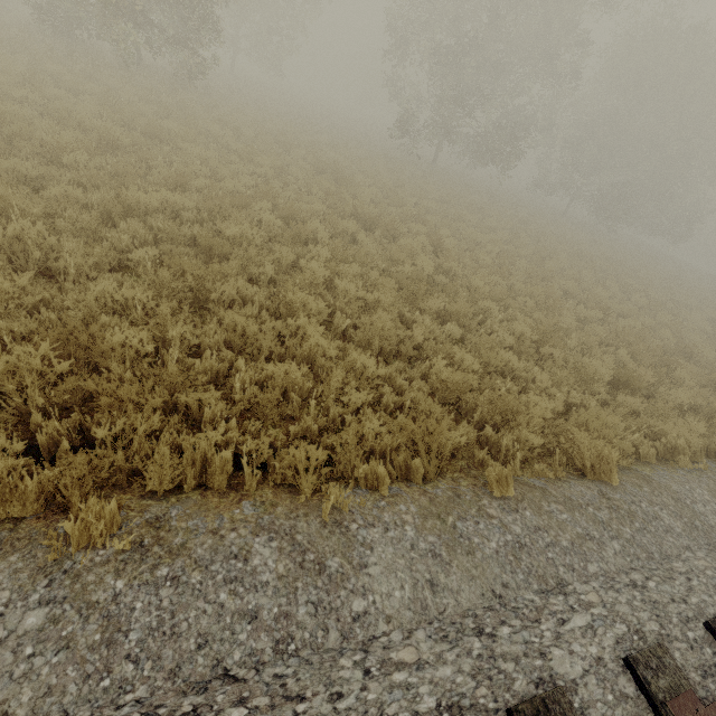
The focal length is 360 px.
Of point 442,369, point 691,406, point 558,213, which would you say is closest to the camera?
point 442,369

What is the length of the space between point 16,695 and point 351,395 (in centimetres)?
340

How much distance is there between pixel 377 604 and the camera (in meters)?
2.63

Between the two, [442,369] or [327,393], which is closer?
[327,393]

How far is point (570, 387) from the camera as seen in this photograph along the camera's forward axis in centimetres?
681

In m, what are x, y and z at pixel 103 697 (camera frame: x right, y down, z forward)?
(-1.32, 1.77, 1.86)

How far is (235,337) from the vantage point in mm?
4883

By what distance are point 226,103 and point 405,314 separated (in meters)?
21.2

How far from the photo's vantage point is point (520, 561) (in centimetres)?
332

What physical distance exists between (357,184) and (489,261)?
226 inches

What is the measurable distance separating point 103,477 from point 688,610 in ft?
17.4

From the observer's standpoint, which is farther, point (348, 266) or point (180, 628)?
point (348, 266)

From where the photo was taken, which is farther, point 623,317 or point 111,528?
point 623,317

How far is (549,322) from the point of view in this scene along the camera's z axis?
8.77m

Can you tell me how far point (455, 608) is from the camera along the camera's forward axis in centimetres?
280

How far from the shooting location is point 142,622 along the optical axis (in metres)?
2.13

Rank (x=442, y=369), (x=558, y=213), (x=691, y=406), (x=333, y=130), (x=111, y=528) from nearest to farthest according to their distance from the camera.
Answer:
(x=111, y=528) < (x=442, y=369) < (x=691, y=406) < (x=333, y=130) < (x=558, y=213)

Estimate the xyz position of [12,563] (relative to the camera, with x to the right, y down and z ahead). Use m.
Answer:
(-2.10, 1.25, 2.18)

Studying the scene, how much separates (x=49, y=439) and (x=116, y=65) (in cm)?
2193

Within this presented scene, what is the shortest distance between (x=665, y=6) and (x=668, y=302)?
2303cm

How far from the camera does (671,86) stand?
27.8 metres

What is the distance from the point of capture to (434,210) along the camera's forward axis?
16266 mm
